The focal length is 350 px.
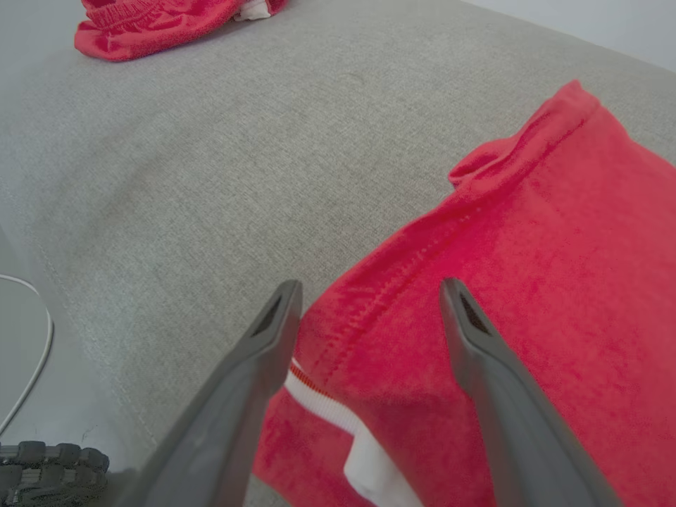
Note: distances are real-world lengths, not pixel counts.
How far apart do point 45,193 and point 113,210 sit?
0.07m

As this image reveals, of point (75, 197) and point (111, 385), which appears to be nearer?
point (111, 385)

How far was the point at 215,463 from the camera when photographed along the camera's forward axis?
61 millimetres

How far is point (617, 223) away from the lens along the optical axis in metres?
0.11

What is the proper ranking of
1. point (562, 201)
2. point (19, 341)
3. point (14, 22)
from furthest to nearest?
point (14, 22) → point (19, 341) → point (562, 201)

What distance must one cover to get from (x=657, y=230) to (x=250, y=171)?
0.20m

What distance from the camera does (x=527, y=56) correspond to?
24.7cm

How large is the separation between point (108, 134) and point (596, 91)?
1.102 feet

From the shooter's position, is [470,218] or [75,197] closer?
[470,218]

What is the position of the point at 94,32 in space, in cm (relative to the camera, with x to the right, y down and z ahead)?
(-22.1, -20.1, 34.8)

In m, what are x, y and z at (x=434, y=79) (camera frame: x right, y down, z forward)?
(0.065, -0.118, 0.237)

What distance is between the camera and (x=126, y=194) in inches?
9.07

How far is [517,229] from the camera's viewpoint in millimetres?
117

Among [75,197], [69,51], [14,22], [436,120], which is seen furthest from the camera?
[14,22]

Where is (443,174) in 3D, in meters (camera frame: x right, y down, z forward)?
(0.056, -0.042, 0.183)

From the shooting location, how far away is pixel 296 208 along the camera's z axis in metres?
0.19

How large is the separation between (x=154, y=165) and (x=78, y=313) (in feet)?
0.32

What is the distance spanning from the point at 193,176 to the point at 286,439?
16.5cm

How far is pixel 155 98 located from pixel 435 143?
21.4 cm

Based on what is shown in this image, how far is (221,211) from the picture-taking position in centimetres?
20.1

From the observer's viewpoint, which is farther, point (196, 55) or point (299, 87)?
point (196, 55)

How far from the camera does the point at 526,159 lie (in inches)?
5.03

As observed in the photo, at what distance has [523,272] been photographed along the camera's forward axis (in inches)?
4.31
